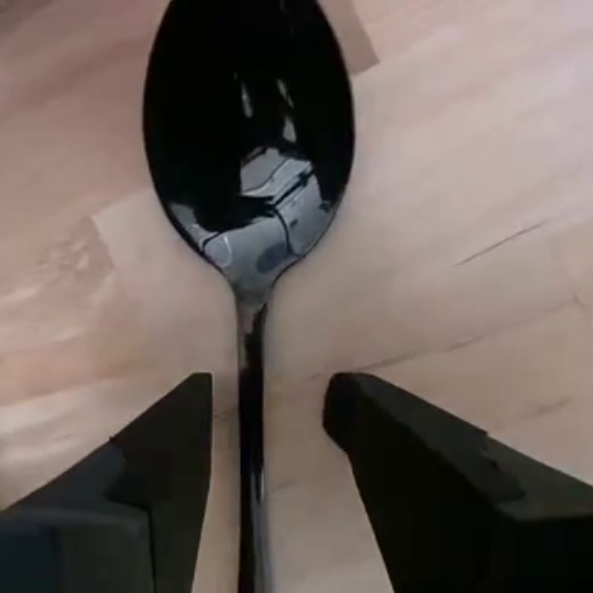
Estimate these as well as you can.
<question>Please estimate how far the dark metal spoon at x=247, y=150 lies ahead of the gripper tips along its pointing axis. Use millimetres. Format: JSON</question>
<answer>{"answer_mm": 11}</answer>
